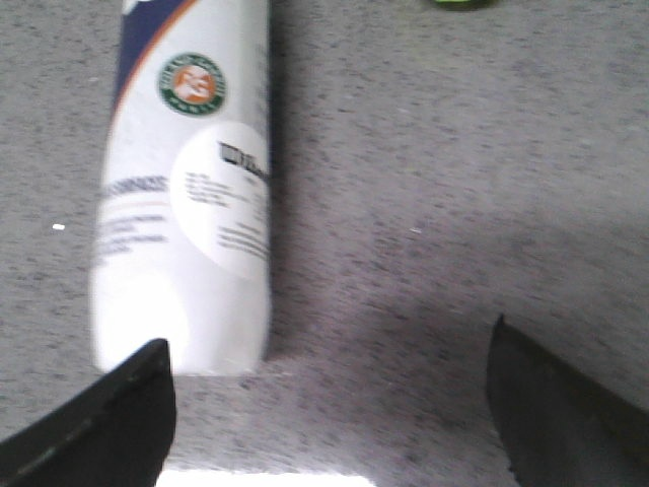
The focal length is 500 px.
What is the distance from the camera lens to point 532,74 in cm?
27.6

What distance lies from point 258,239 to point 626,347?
0.568ft

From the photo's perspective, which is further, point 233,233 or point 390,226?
point 390,226

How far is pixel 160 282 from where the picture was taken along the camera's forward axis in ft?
0.628

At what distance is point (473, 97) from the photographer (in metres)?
0.276

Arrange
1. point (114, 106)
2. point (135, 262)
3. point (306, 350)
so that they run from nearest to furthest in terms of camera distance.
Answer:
1. point (135, 262)
2. point (114, 106)
3. point (306, 350)

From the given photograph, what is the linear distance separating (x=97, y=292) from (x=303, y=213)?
110 mm

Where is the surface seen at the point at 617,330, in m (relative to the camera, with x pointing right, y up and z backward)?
(0.135, -0.045, -0.231)

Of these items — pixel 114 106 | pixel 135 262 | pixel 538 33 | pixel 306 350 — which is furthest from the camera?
pixel 538 33

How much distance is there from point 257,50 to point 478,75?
12.4 cm

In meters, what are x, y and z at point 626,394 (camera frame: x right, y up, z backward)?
(0.135, -0.072, -0.222)

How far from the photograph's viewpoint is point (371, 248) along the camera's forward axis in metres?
0.257

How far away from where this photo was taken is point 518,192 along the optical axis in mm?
256

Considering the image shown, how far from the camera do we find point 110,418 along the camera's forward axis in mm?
84

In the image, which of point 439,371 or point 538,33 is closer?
point 439,371

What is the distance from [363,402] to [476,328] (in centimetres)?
6.4

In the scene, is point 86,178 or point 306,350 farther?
point 86,178

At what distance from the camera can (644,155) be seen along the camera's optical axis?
25.4cm

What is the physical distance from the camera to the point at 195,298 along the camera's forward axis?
0.193 m

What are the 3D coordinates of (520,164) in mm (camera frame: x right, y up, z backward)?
(104, 35, -261)

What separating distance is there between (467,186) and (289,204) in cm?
9.5

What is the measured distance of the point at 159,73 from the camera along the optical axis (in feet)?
0.708

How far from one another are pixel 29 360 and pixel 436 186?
0.232 meters
